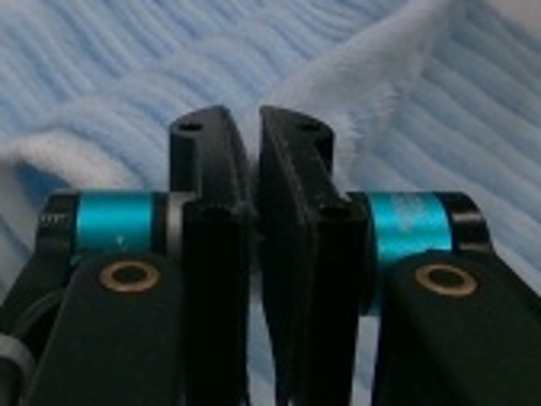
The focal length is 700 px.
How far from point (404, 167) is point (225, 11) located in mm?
79

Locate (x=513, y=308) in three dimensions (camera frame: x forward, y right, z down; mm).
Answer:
(71, 23, 10)

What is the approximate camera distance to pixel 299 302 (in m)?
0.08

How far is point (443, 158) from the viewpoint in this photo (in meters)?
0.22

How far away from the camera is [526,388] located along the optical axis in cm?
6.1

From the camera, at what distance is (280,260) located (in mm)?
89

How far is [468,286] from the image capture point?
0.243 feet

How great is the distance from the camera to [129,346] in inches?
2.37

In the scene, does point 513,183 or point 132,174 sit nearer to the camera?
point 132,174

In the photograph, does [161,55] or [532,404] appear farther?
[161,55]

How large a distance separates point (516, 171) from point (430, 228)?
6.20 inches

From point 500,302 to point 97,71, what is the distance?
0.466 ft

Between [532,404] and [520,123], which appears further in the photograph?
[520,123]

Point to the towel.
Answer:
(219, 23)

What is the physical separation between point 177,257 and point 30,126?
0.304ft

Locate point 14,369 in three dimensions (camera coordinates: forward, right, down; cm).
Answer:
(6.4, -2.4, 1.6)

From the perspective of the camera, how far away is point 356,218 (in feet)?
0.26

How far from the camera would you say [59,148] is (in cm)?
12.4
